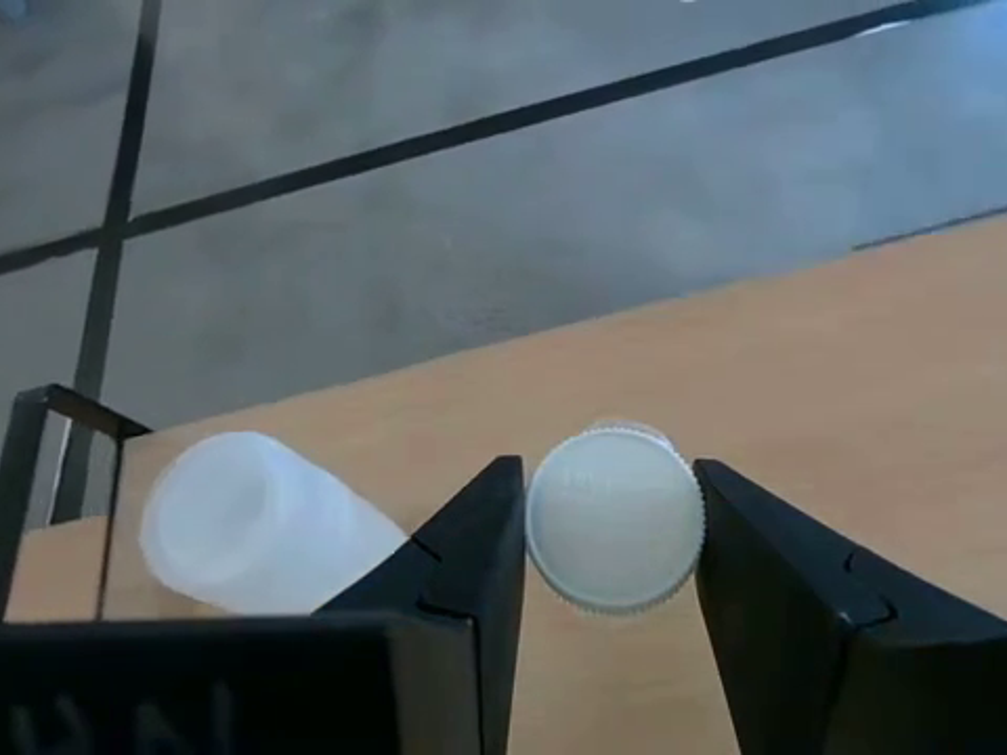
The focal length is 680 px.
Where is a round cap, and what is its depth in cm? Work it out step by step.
Location: (613, 493)
Endpoints: (614, 428), (614, 613)
Size in pixels = 613 − 428 = 185 px
Actual size ≈ 2.7 cm
Depth = focal length × actual size ÷ size in pixels = 680 × 2.7 ÷ 185 = 9.9 cm
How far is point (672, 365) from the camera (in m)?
0.188
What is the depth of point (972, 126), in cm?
142.5
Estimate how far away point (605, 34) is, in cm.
179.6
